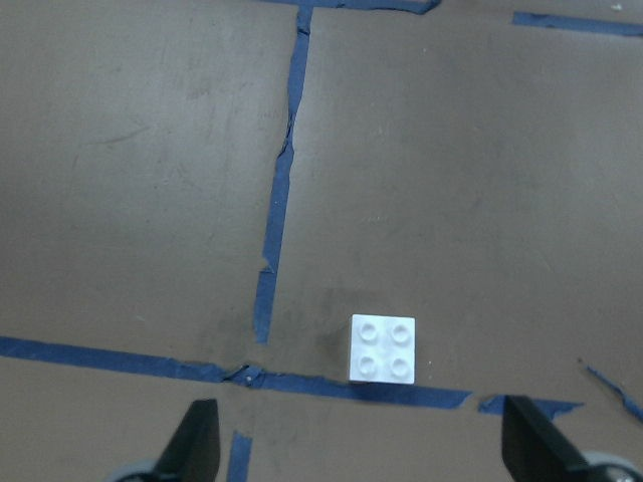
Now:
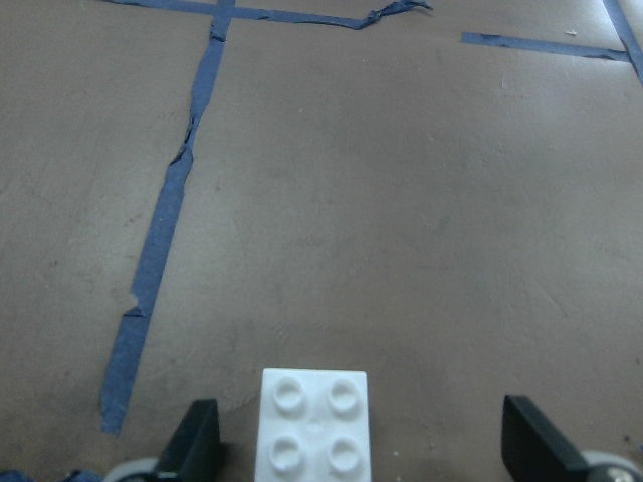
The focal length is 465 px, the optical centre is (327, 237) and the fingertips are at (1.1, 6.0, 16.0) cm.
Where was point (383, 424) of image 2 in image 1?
[422, 345]
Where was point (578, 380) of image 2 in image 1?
[555, 321]
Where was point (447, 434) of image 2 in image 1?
[462, 353]
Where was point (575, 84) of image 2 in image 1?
[607, 68]
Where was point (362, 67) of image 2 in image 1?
[423, 57]
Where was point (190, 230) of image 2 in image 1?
[296, 211]
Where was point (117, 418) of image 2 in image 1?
[264, 335]
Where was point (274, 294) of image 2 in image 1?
[355, 260]
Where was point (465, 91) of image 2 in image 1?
[508, 79]
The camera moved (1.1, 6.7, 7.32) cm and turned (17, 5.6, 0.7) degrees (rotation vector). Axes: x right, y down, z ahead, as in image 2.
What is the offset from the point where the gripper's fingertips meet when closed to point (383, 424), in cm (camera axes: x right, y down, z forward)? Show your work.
Same point in image 1: (422, 345)
Lens distortion: small
Without the rotation = (422, 345) rotated by (-17, -5.6, -0.7) degrees = (386, 502)
Disparity in y = 502 - 424 = 78 px
Pixels from centre = 502 - 237 = 265 px
Depth = (focal length · move down - pixels from centre · move ahead) / disparity = (465 · 6.7 - 265 · 7.32) / 78 = (3115.5 - 1939.8) / 78 = 1175.7 / 78 = 15.1 cm
Right of the camera = (x - centre x) · depth / focal length = (383 - 327) · 15.1 / 465 = 1.8 cm
Down from the camera = (y - centre y) · depth / focal length = (424 - 237) · 15.1 / 465 = 6.1 cm
From the fingertips = (right, down, depth) - fingertips = (1.8, 6.1, 15.1) - (1.1, 6.0, 16.0) = (0.7, 0.1, -0.9) cm
Between the fingers? yes
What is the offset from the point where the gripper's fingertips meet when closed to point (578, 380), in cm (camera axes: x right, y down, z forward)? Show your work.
Same point in image 1: (555, 321)
Lens distortion: small
Without the rotation = (555, 321) rotated by (-17, -5.6, -0.7) degrees = (523, 466)
Disparity in y = 466 - 380 = 86 px
Pixels from centre = 466 - 237 = 229 px
Depth = (focal length · move down - pixels from centre · move ahead) / disparity = (465 · 6.7 - 229 · 7.32) / 86 = (3115.5 - 1676.28) / 86 = 1439.22 / 86 = 16.7 cm
Right of the camera = (x - centre x) · depth / focal length = (578 - 327) · 16.7 / 465 = 9.0 cm
Down from the camera = (y - centre y) · depth / focal length = (380 - 237) · 16.7 / 465 = 5.1 cm
From the fingertips = (right, down, depth) - fingertips = (9.0, 5.1, 16.7) - (1.1, 6.0, 16.0) = (7.9, -0.9, 0.7) cm
Between the fingers? no
